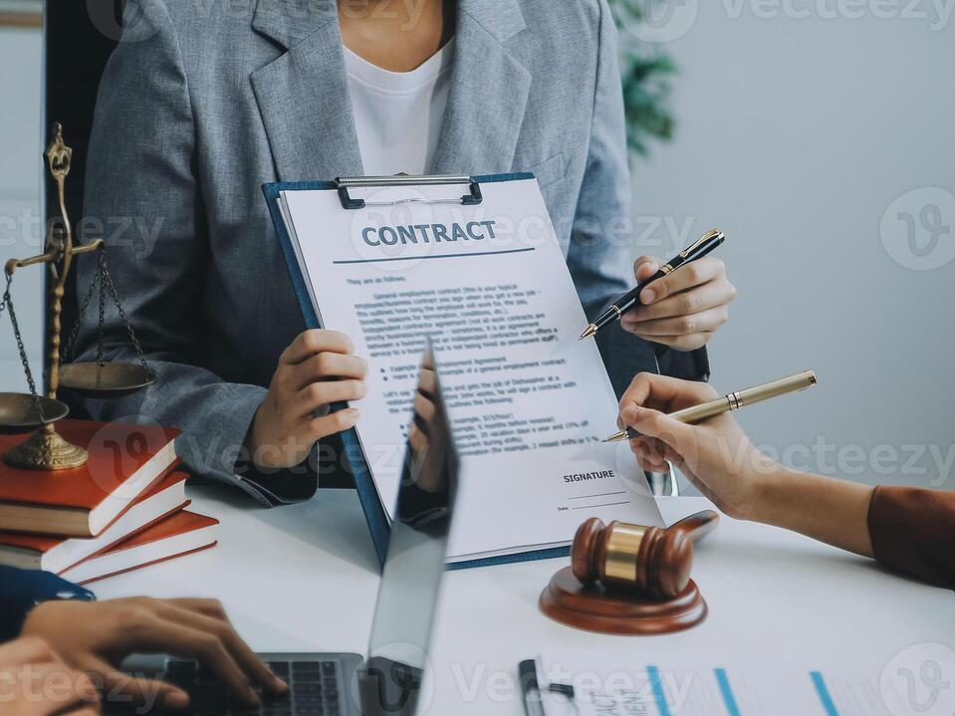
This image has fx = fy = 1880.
| the surface at column 170, row 4 depth estimate | 1.43 m |
| the gold pen @ column 732, row 401 / the red hardcover book @ column 35, row 545 distance | 0.48 m |
| the red hardcover book @ column 35, row 545 distance from viewpoint | 1.16 m |
| depth to the black clipboard @ column 311, row 320 | 1.27 m |
| lens-to-surface at column 385, row 48 distance | 1.52 m |
| viewer distance to the contract agreement document @ column 479, row 355 | 1.28 m |
| the gold pen @ column 732, row 401 distance from viewpoint | 1.29 m |
